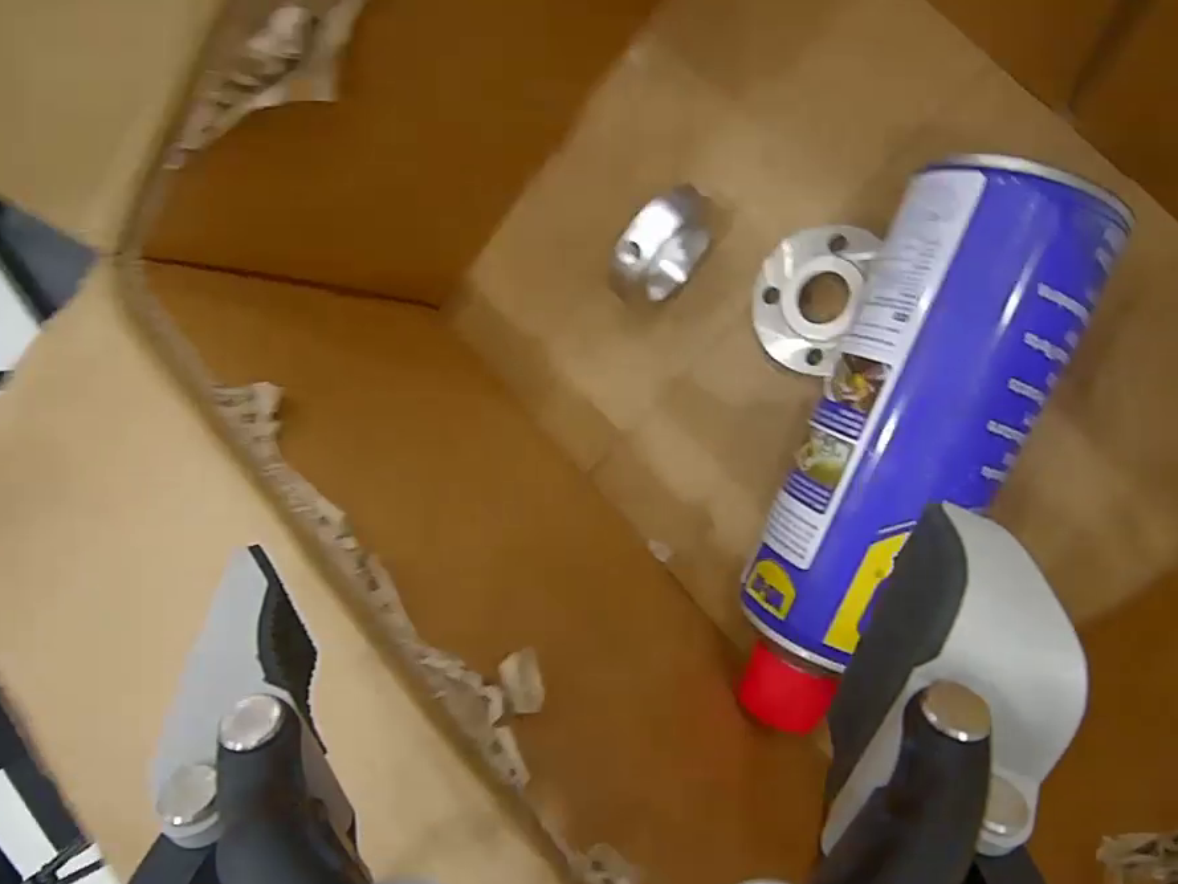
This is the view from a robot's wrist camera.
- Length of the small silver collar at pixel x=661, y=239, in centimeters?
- I'd say 4.9 cm.
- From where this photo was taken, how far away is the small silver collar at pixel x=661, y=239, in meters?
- Somewhere near 0.253 m.
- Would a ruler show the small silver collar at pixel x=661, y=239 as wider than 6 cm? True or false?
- false
